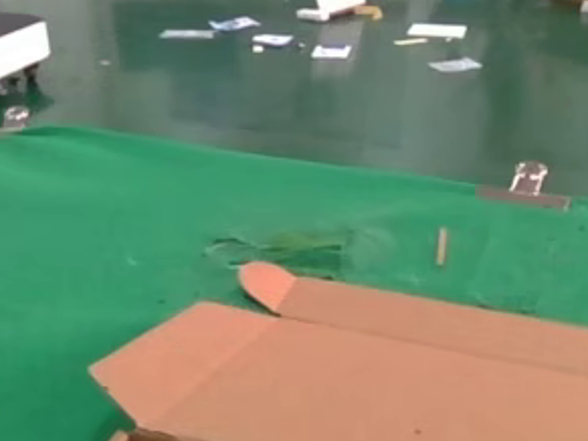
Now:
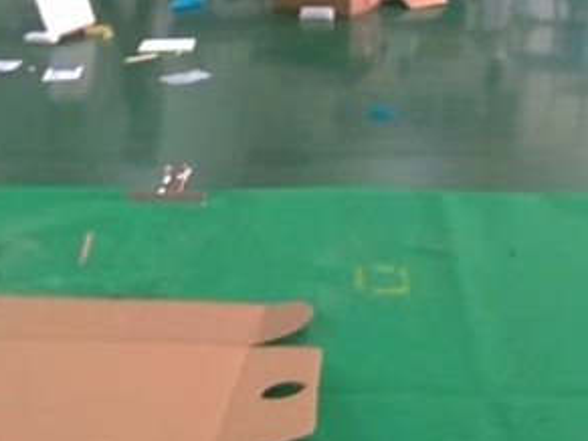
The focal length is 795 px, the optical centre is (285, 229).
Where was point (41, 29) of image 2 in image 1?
[313, 6]
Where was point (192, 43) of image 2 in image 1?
[463, 30]
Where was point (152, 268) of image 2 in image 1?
[520, 278]
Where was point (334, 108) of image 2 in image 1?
out of view
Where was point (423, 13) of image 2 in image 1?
out of view
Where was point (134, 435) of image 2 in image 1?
out of view
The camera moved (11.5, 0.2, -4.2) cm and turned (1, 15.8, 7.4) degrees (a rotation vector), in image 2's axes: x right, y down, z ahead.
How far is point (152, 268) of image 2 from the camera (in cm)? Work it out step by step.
In image 1: (520, 278)
Lens distortion: small
Without the rotation = (520, 278) rotated by (-1, -15.8, -7.4) degrees = (300, 274)
Disparity in x = 300 − 152 = 148 px
Pixels from centre = 300 − 285 = 15 px
Depth = (focal length × move right − pixels from centre × move ahead) ÷ disparity = (795 × 11.5 − 15 × (-4.2)) ÷ 148 = (9142.5 − (-63)) ÷ 148 = 9205.5 ÷ 148 = 62.2 cm
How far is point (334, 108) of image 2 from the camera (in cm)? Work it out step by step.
In image 1: out of view, so can't triangulate
Depth by eye ≈ 312.6 cm
